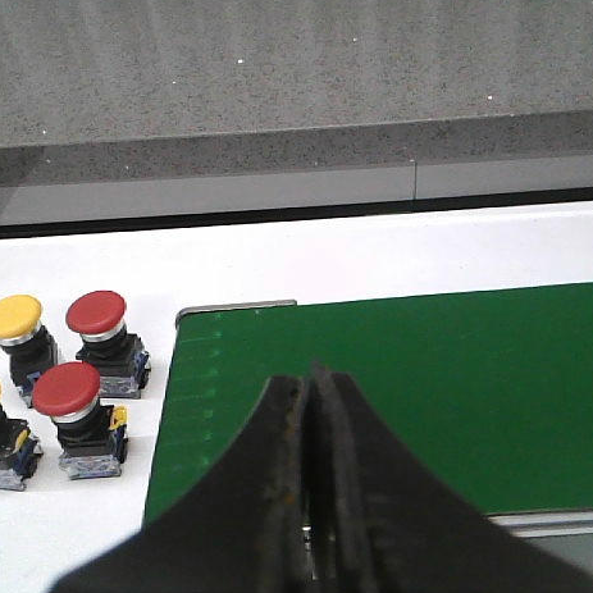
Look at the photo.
Query: If air were blown at the red button at x=97, y=311 from the photo's middle outward, which way would the red button at x=97, y=311 be pushed, left or right? Return JSON.
Result: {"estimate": "left"}
Query: Would the centre of the photo get closer to the red button at x=97, y=311 if the red button at x=97, y=311 were nudged slightly rightward? Return JSON.
Result: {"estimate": "yes"}
